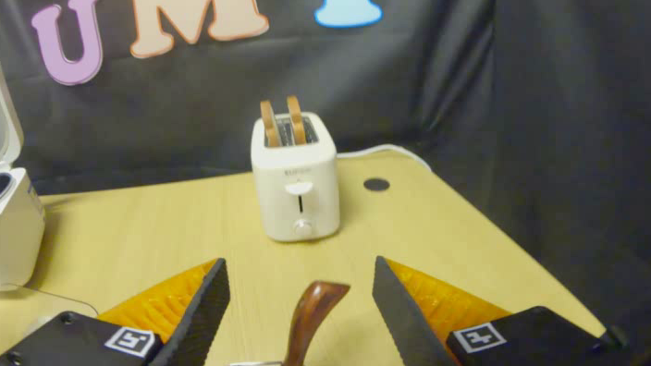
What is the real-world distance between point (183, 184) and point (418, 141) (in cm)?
62.3

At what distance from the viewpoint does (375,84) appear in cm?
69.1

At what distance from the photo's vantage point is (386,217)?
52.6cm

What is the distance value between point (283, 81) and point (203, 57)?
0.208m

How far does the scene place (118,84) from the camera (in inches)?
23.03

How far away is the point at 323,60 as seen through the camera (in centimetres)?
65.8

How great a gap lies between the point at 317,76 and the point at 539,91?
0.588m

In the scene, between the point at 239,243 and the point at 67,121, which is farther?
the point at 67,121

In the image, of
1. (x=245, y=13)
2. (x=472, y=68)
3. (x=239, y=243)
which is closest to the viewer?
(x=239, y=243)

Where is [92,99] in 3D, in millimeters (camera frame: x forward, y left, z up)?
(583, 623, 232)

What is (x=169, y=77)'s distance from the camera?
24.09 inches

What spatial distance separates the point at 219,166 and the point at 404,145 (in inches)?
20.01

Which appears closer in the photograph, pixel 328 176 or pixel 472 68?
pixel 328 176

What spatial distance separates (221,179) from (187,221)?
6.44 inches

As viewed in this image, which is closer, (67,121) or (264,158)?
(264,158)

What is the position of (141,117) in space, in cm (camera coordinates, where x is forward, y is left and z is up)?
(64.8, 47.8, 17.9)

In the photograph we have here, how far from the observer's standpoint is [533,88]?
60.4 centimetres

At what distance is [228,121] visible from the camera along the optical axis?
703 millimetres

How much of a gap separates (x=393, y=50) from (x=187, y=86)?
20.53 inches

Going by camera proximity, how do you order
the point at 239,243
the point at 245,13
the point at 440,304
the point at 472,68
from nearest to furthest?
the point at 440,304, the point at 239,243, the point at 245,13, the point at 472,68

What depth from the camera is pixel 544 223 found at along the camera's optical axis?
662 millimetres

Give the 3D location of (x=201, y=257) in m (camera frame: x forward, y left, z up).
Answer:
(0.445, 0.199, -0.144)

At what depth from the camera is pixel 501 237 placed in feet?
1.482
